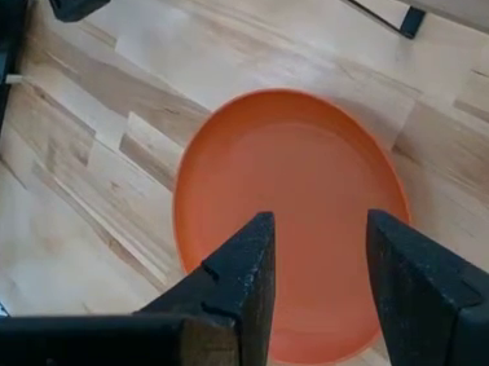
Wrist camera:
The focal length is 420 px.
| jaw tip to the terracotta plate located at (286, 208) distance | 0.21 m |
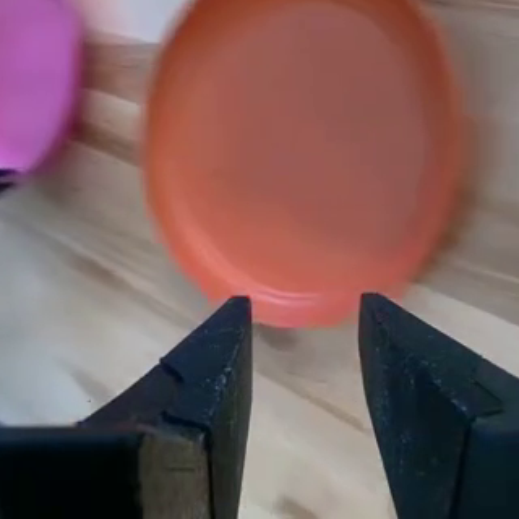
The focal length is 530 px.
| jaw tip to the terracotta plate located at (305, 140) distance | 0.20 m |
